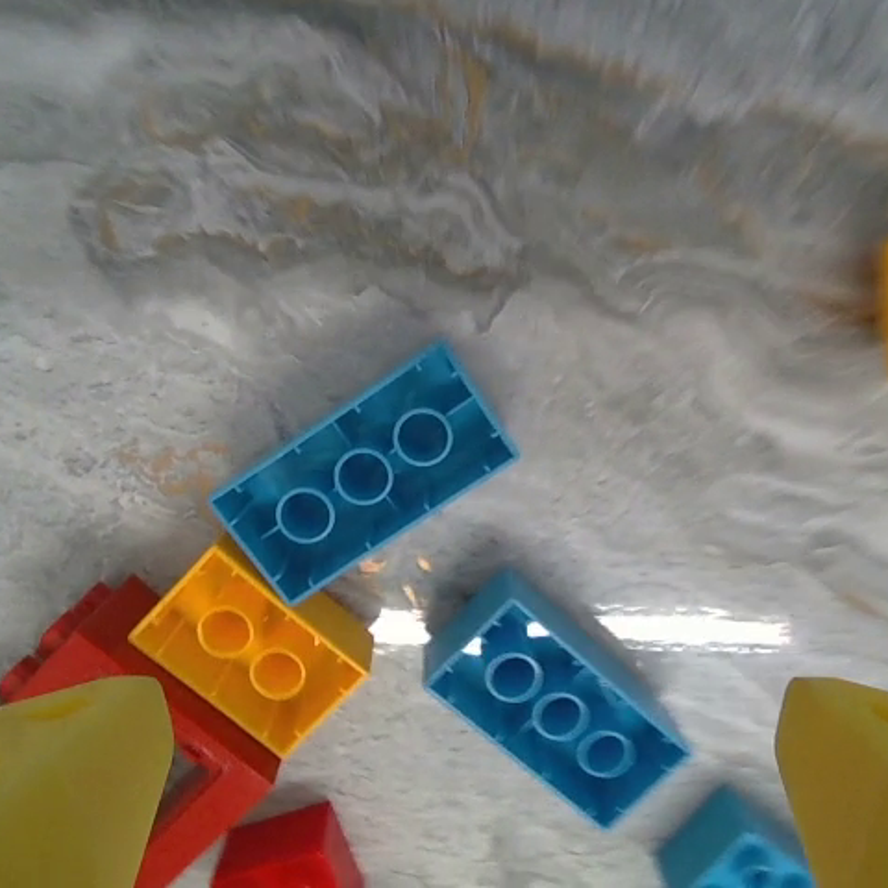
The forward distance from the fingertips along the tool axis to the yellow brick near (274, 665) is 6.6cm.
The photo places the studded blue brick near (513, 665) at a depth of 17.9cm.
The alignment correction needed for the light blue lego near (731, 846) in the tool frame is 7.0cm right and 10.8cm down.
To reach the yellow brick near (274, 665), the hand has to go left.
Projected onto the approach axis, the distance from the fingertips to the light blue lego near (731, 846) comes to 6.0cm.
The side-to-side move that centers the gripper on the studded blue brick near (513, 665) is 1.0cm right.
